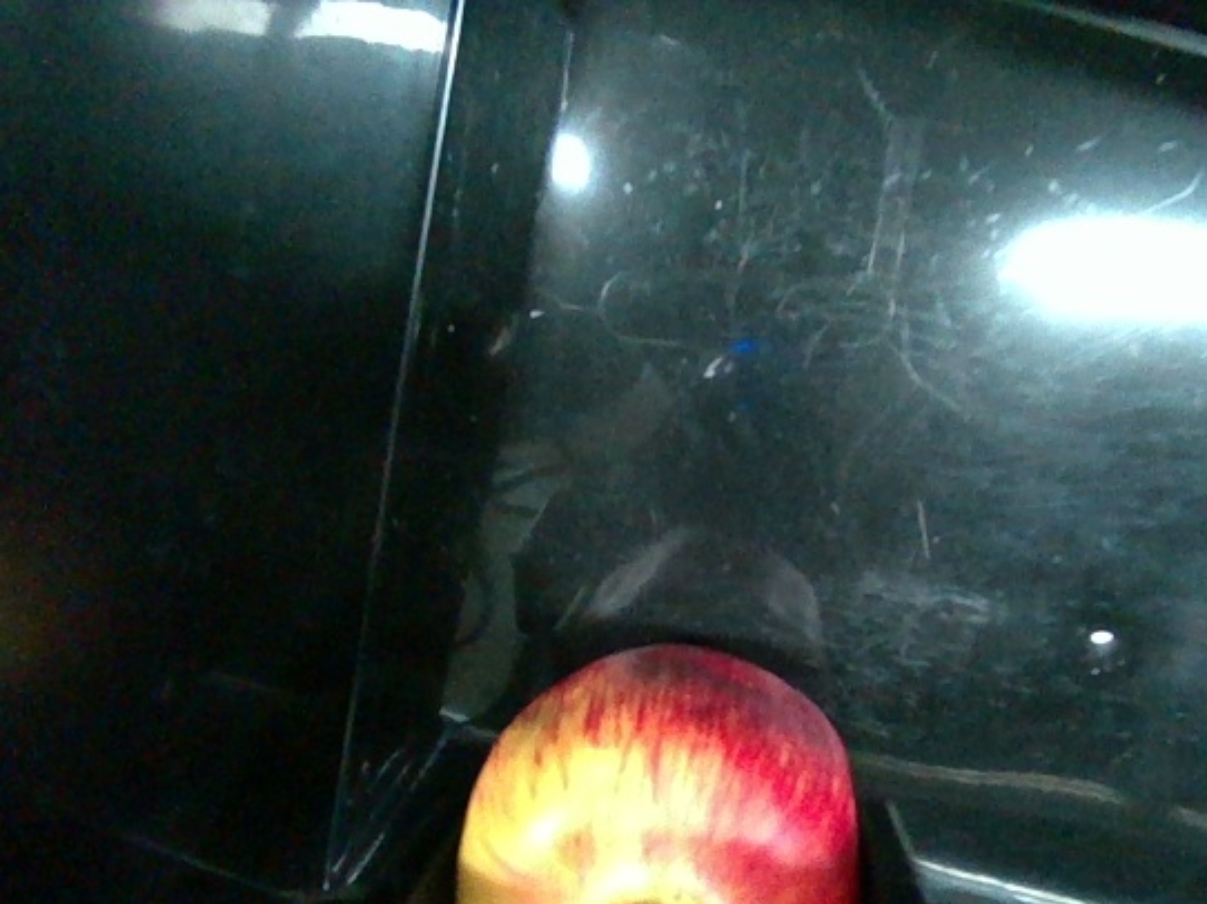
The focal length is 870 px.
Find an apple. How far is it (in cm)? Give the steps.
Pixel: (660, 858)
Edges: (459, 857), (858, 857)
Size in the image = 858 − 459 = 399 px
Physical size ≈ 5.9 cm
Distance = focal length × physical size / size in the image = 870 × 5.9 / 399 = 12.9 cm
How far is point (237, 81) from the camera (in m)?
0.16
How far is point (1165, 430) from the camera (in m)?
0.16
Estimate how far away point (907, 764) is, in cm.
18.4
